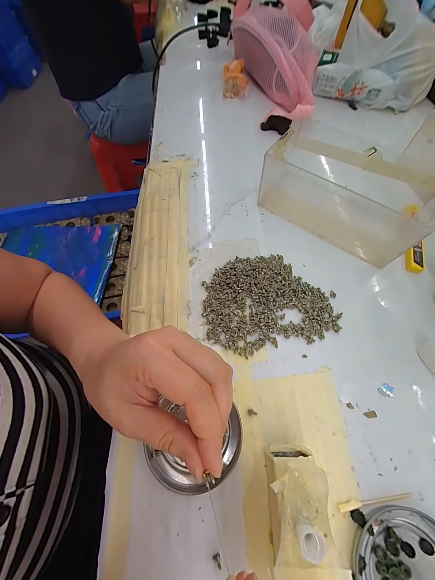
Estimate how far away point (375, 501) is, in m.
0.173
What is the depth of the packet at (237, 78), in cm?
42.3
